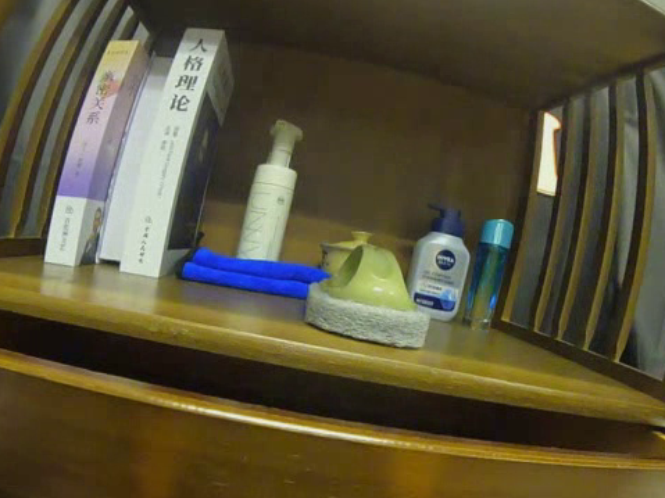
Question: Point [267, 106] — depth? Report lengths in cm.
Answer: 56.4 centimeters from the camera.

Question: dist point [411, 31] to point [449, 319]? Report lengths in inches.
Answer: Around 15.3 inches, point to point.

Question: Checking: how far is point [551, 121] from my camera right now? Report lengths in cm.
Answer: I'd say 55.9 centimeters.

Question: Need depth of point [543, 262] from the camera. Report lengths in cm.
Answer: Roughly 49.3 centimeters from the viewpoint.

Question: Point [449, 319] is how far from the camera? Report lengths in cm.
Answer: Looks like 48.6 centimeters.

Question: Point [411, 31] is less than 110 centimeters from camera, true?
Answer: yes

